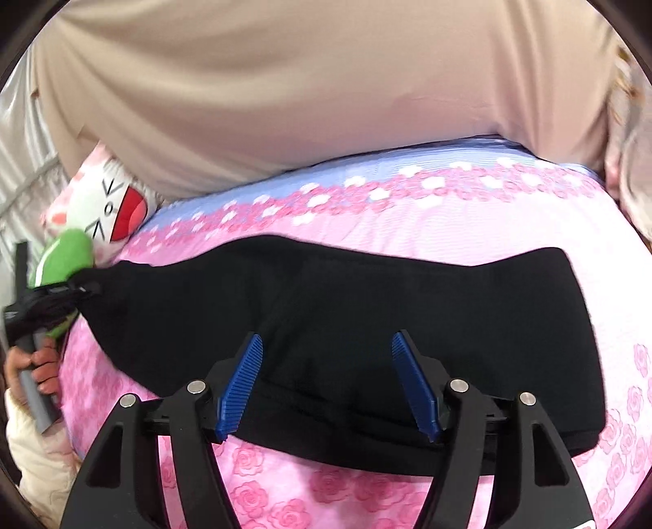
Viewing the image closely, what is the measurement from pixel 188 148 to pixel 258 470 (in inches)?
24.54

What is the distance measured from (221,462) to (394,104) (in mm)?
511

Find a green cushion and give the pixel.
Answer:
[65,260]

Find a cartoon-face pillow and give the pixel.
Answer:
(110, 208)

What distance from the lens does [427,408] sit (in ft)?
0.23

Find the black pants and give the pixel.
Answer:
(346, 325)

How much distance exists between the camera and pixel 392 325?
206 millimetres

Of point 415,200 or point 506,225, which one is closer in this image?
point 506,225

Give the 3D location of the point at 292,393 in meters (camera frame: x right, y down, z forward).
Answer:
(-0.028, 0.094, 0.180)

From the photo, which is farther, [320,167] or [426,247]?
[320,167]

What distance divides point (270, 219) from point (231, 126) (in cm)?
20.6

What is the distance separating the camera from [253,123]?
15.24 inches

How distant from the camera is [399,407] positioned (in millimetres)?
152

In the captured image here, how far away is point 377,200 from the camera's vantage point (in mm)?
368

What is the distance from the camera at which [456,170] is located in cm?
36.7

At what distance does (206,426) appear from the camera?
0.200ft

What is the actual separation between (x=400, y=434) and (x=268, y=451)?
3.91 inches

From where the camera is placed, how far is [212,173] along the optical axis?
54.6cm

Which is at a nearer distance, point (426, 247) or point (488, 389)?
point (488, 389)

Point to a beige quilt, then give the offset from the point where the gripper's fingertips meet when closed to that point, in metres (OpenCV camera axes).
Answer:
[305,89], offset (-0.037, -0.332, 0.195)

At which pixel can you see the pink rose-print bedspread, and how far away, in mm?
(468,219), 284 mm

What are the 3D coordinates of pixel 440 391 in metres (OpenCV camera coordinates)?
(0.038, 0.040, 0.074)
